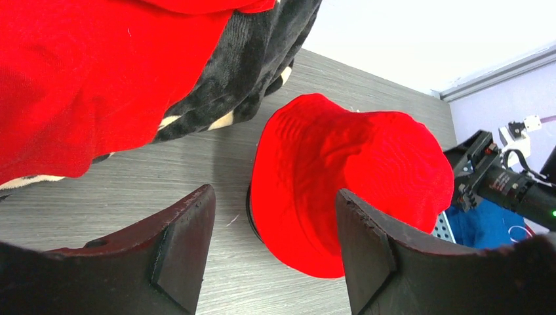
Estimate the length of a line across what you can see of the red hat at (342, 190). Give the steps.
Physical size ≈ 18.5 cm
Opposite edges: (253, 171), (440, 212)
Size in pixels = √((440 - 253)² + (212 - 171)²) = 191 px
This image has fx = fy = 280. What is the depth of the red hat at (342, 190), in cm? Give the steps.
Distance = focal length · physical size / size in pixels = 280 · 18.5 / 191 = 27.1 cm
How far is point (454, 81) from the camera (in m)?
0.774
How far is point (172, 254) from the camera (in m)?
0.089
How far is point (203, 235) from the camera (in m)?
0.124
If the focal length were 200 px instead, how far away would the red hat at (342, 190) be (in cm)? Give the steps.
Distance = focal length · physical size / size in pixels = 200 · 18.5 / 191 = 19.4 cm
